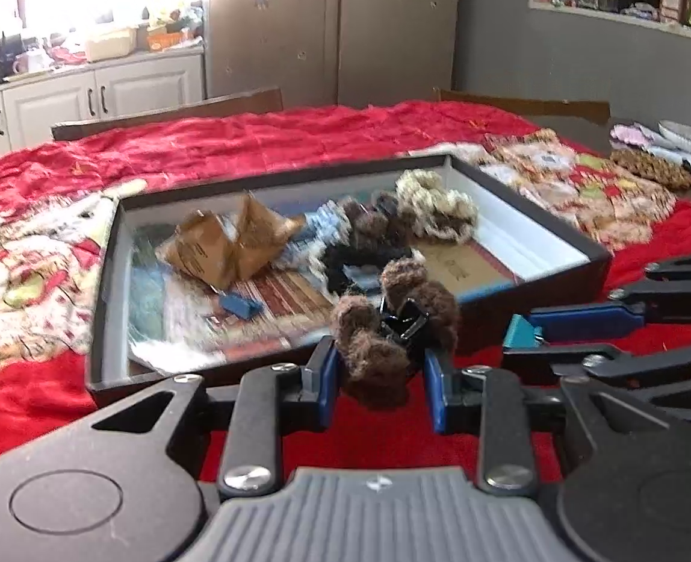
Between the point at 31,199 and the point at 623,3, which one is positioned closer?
the point at 31,199

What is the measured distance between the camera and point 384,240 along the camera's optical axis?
0.33 m

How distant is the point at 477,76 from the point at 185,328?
1591 millimetres

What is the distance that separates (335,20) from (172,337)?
4.615ft

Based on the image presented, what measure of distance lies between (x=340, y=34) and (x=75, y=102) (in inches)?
43.26

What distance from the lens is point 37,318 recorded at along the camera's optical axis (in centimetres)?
26.3

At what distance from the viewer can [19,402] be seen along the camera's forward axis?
0.20 meters

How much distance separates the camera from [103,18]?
163.9cm

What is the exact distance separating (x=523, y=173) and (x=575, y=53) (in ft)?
2.95

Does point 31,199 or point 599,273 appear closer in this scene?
point 599,273

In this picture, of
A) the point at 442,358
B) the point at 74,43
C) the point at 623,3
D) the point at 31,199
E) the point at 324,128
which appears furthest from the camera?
the point at 74,43

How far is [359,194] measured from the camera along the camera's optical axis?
0.41 meters

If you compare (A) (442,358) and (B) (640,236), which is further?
(B) (640,236)

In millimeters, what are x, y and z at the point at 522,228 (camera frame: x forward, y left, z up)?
(348, -146, 42)

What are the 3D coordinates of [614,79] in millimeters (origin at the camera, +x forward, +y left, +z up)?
(957, -720, 533)

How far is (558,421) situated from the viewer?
0.09 metres

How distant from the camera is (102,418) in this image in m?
0.08

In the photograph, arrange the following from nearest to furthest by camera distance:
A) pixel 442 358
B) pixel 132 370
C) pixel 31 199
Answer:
pixel 442 358
pixel 132 370
pixel 31 199

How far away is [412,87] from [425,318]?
1.59 m

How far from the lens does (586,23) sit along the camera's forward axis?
98.6 centimetres

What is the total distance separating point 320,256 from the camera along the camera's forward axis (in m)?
0.28

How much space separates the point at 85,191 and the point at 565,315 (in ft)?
1.58

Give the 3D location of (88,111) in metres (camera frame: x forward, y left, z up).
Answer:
(1.510, 1.059, 0.653)
